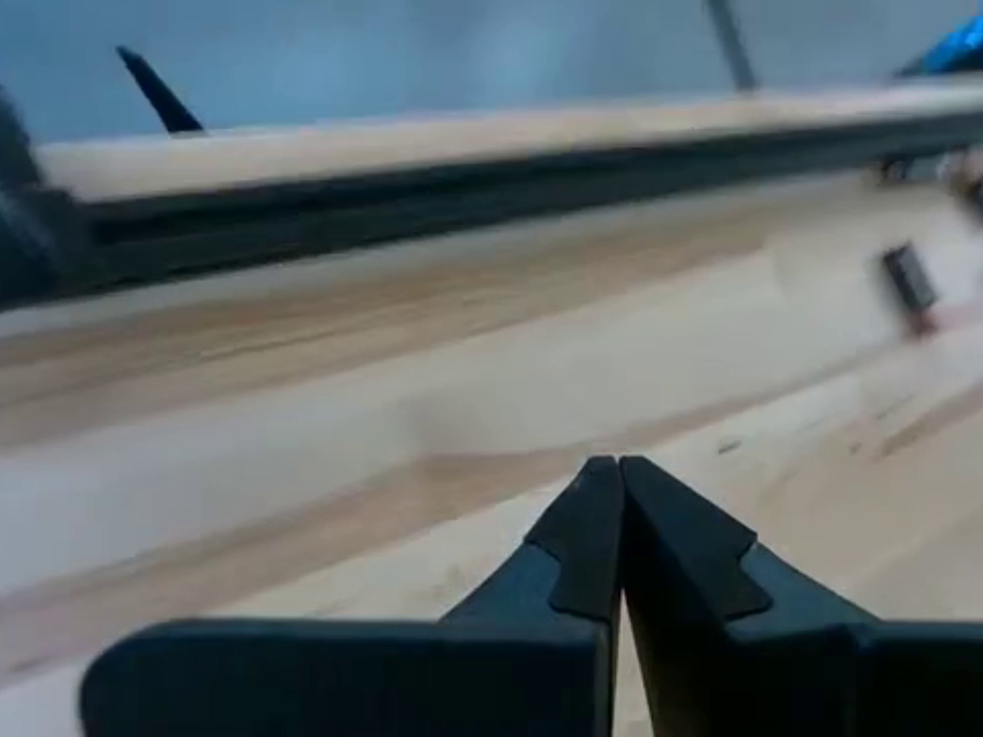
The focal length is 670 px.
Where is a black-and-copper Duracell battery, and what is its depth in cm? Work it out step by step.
Position in the image: (904, 267)
Edge pixels: (895, 247), (932, 330)
Size in pixels = sqrt((932 - 895)^2 + (330 - 247)^2) = 91 px
Actual size: about 4.9 cm
Distance = focal length * actual size / size in pixels = 670 * 4.9 / 91 = 36.1 cm
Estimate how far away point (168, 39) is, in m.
1.02
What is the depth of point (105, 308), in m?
0.19
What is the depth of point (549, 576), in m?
0.07
